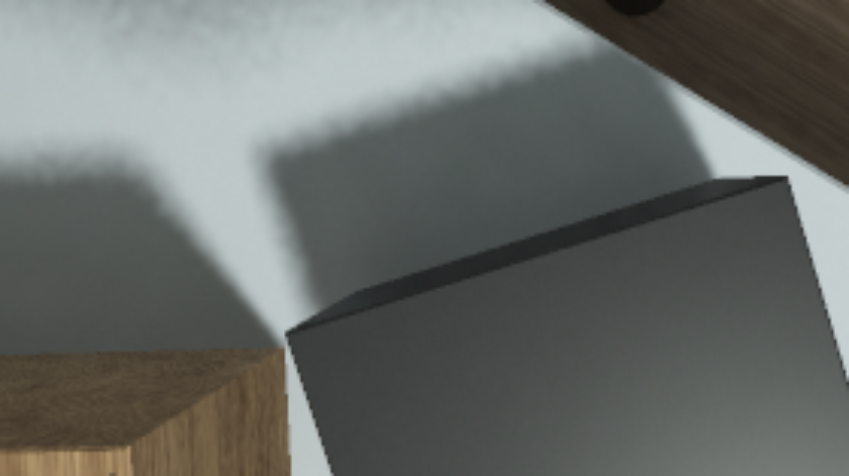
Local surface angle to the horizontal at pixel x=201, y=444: 90 deg
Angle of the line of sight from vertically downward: 8 deg
